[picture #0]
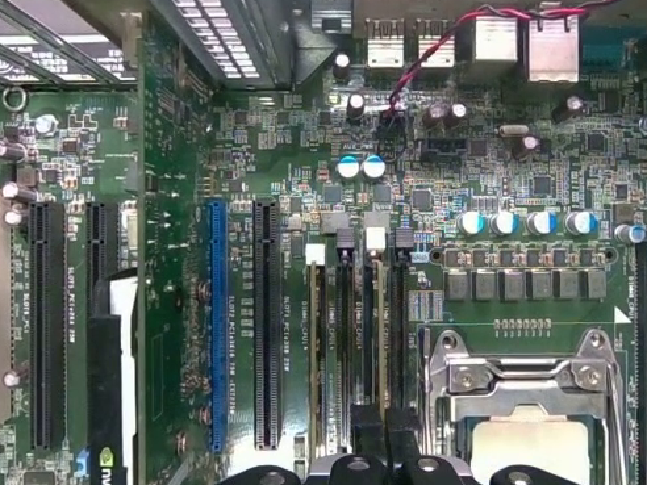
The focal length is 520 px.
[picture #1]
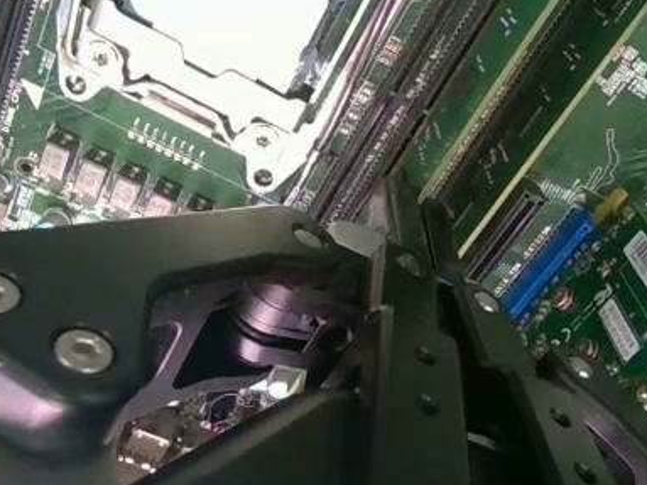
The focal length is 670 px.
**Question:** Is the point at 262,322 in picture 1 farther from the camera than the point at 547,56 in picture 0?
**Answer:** No

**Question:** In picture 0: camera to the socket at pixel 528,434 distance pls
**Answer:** 0.188 m

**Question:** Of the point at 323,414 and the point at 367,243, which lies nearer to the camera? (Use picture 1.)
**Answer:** The point at 323,414

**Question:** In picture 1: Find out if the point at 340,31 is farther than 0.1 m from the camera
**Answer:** Yes

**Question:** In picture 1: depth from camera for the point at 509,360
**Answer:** 0.112 m

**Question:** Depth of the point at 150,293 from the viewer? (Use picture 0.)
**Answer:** 0.131 m

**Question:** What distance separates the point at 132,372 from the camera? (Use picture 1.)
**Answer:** 0.074 m

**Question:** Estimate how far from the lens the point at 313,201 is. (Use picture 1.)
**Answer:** 0.197 m

